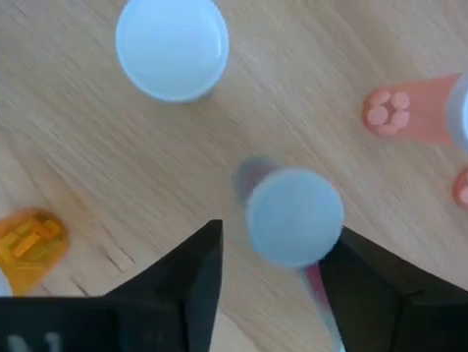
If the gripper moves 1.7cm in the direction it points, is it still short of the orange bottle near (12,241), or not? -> Yes
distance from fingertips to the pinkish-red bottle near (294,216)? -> It's 2.5cm.
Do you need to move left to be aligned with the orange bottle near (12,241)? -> Yes
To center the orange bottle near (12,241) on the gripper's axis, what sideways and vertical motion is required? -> Move 12.2cm left and 2.7cm down.
